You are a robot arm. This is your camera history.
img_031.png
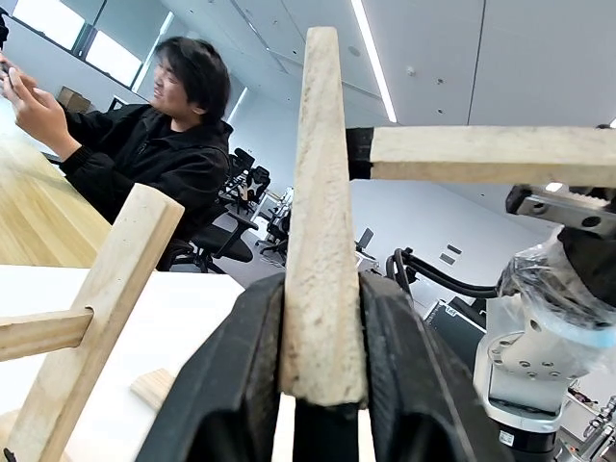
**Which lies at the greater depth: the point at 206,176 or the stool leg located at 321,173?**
the point at 206,176

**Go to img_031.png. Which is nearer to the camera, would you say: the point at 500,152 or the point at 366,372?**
the point at 366,372

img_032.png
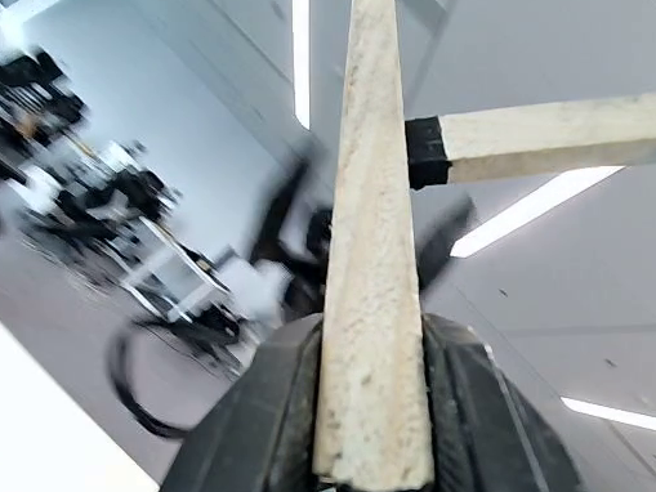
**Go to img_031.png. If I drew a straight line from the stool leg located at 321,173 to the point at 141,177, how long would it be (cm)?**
approximately 93.9 centimetres

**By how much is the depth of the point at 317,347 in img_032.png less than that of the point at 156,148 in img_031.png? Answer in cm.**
79.8 centimetres

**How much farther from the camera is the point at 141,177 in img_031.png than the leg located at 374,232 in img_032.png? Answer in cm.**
76.0 centimetres

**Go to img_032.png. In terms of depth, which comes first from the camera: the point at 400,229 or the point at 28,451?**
the point at 400,229

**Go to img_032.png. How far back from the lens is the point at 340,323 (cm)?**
approximately 8.1 centimetres

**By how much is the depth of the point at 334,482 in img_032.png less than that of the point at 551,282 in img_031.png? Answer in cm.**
11.0 centimetres

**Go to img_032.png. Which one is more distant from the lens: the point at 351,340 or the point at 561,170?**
the point at 561,170

